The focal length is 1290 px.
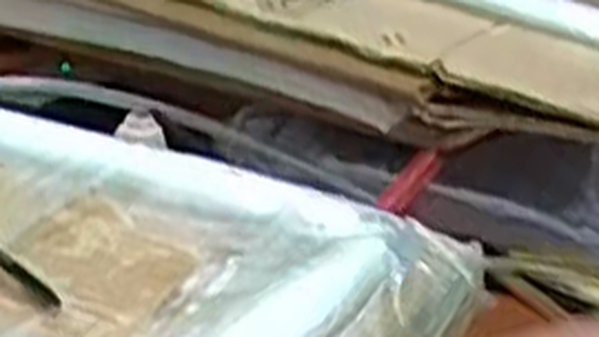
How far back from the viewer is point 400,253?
0.41m

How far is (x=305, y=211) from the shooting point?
1.411 feet

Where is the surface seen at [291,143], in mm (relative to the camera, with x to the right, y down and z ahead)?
(-5, -16, 786)

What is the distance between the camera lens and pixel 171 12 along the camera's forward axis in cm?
78.6

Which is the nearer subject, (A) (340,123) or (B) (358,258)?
(B) (358,258)

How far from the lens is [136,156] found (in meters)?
0.46

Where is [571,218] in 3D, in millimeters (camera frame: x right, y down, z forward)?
(149, 27, 698)

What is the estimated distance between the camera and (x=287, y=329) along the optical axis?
35.1cm

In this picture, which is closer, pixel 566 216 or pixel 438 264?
pixel 438 264

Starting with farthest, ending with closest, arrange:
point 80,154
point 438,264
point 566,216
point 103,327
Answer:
point 566,216
point 80,154
point 438,264
point 103,327

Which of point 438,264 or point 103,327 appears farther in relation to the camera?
point 438,264

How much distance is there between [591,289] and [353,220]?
13.05 inches

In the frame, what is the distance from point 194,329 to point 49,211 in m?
0.10

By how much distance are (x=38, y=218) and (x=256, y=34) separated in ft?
1.12

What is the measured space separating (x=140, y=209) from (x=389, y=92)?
0.950 ft

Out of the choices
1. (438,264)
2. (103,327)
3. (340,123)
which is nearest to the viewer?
(103,327)

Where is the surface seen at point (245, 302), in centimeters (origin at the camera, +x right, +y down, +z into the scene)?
(-1.5, 3.8, 36.7)

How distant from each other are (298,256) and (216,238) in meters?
0.04

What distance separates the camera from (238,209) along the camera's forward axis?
1.438ft

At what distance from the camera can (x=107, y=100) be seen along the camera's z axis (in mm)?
778

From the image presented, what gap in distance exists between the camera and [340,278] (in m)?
0.38

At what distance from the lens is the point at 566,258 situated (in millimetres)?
712

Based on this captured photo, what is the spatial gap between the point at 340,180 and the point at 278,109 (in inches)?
2.88
